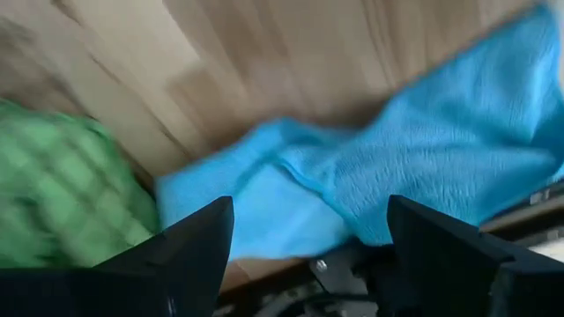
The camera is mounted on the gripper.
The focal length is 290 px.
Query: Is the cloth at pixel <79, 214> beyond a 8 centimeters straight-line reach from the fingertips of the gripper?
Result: yes
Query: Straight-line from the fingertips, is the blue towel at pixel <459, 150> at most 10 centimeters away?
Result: no
